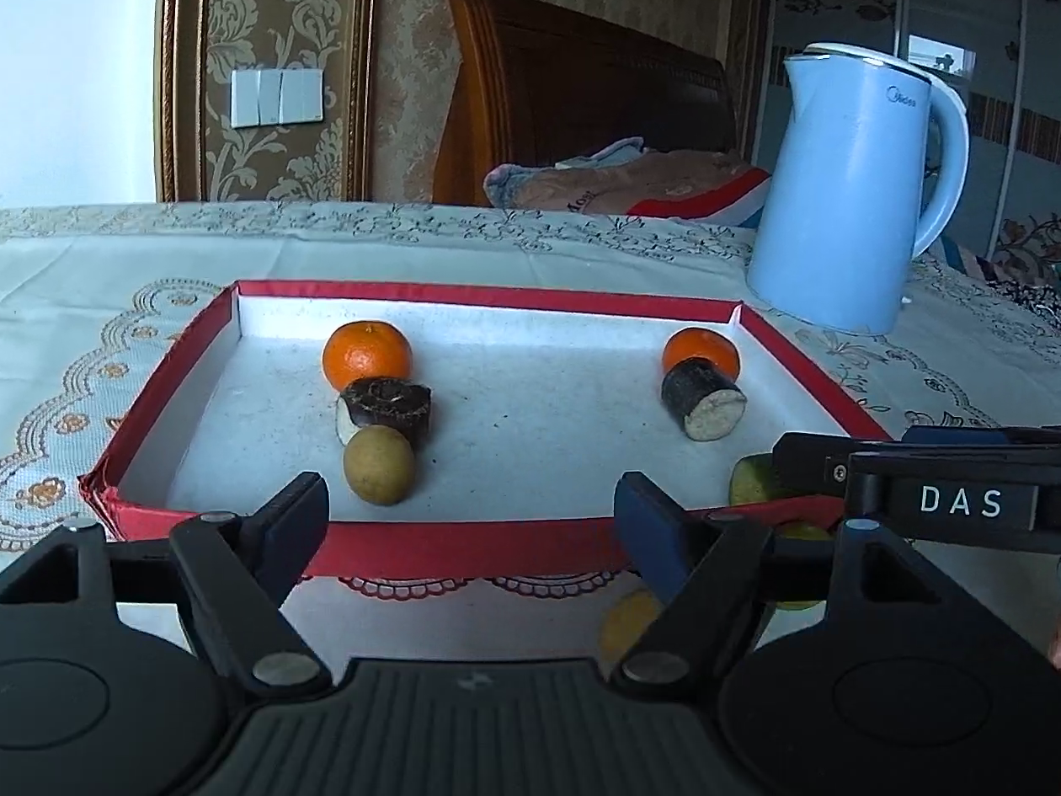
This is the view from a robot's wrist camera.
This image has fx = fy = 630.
the tan round fruit located at (378, 457) is the destination; in depth from the camera, the pale blue kettle goes closer
If the robot picked up the tan round fruit located at (378, 457), it would carry it to the pale blue kettle by moving it to the right in the frame.
Considering only the image's vertical axis, the way the tan round fruit located at (378, 457) lies from the pale blue kettle is down.
